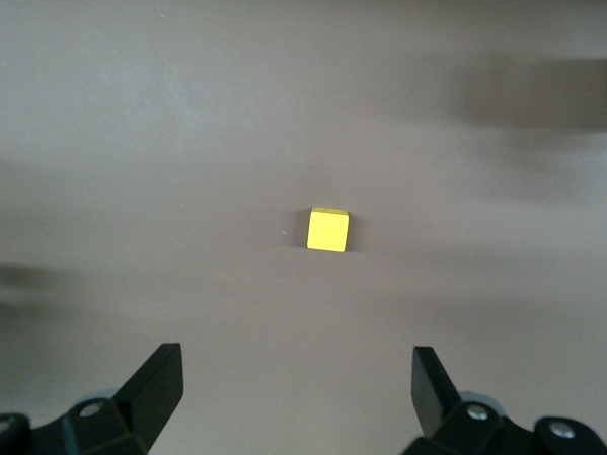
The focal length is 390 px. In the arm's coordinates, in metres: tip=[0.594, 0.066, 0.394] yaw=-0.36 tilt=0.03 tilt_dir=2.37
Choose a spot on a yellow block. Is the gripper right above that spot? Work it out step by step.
Yellow block: pixel (329, 222)
Going straight down, the gripper lands at: (322, 231)
Offset right in the image ≈ 0.010 m
Offset up in the image ≈ 0.011 m
Image right, in the arm's axes = (cos(yaw), sin(yaw)) = (cos(-0.36), sin(-0.36)) = (0.936, -0.352)
Image up, in the arm's axes = (-sin(yaw), cos(yaw)) = (0.352, 0.936)
Move = offset right * image right + offset up * image up = 0.010 * (0.936, -0.352) + 0.011 * (0.352, 0.936) = (0.013, 0.007) m
New position = tip + move = (0.594, 0.066) + (0.013, 0.007) = (0.607, 0.073) m
Distance to move = sqrt(0.013^2 + 0.007^2) = 0.015 m
Lined up (within 0.02 m)? 0.015 < 0.02, so yes
